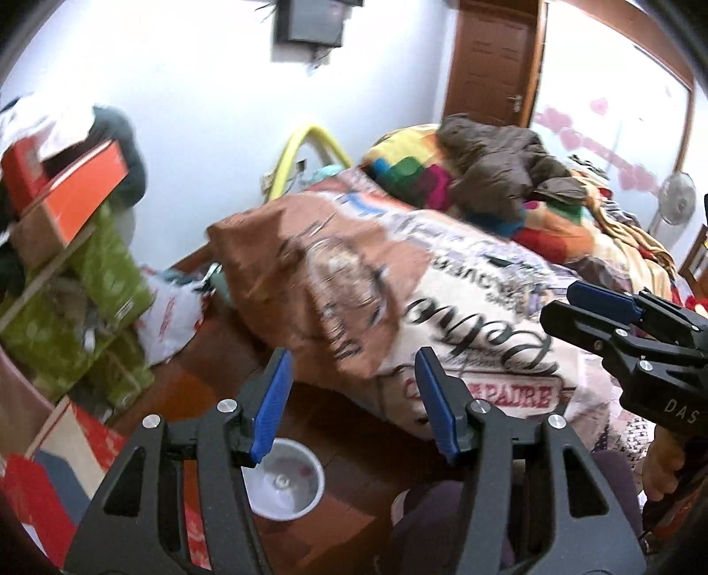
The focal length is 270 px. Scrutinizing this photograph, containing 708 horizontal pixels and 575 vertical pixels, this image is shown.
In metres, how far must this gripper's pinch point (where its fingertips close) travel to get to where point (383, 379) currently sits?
0.303

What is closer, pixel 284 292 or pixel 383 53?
pixel 284 292

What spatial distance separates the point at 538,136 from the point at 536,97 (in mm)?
1489

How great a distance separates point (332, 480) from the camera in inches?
22.91

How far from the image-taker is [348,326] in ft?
1.439

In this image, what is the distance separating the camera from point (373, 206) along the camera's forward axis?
63.0 cm

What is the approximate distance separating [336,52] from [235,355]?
5.224ft

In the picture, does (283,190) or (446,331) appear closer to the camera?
(446,331)

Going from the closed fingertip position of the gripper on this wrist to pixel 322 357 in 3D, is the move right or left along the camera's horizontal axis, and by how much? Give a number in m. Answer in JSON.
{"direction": "left", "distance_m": 0.056}

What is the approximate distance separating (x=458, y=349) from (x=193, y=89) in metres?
1.169

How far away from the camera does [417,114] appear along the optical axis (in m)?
2.216

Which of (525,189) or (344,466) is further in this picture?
(344,466)

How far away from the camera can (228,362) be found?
2.655 ft

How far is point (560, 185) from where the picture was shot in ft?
1.944

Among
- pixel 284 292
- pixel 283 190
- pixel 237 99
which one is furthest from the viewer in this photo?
pixel 283 190

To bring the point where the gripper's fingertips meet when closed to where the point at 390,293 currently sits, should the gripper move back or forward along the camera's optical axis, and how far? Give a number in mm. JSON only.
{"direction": "forward", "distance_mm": 309}

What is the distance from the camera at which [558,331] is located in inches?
4.30

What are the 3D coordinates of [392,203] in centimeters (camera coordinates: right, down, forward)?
(9.4, -20.9, 66.5)

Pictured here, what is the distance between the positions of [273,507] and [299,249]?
61.3cm

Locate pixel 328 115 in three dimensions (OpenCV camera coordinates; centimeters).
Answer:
(-15.6, -98.2, 134.0)

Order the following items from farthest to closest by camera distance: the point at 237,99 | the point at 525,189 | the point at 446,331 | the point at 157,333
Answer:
1. the point at 237,99
2. the point at 157,333
3. the point at 525,189
4. the point at 446,331

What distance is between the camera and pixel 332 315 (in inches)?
16.96

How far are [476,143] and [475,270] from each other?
0.428m

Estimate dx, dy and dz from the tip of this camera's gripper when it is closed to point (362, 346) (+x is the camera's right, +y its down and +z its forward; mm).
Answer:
(12, 65, 308)

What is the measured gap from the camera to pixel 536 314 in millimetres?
416

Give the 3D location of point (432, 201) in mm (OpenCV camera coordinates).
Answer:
(239, -258, 783)

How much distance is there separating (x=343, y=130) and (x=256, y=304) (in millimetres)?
1428
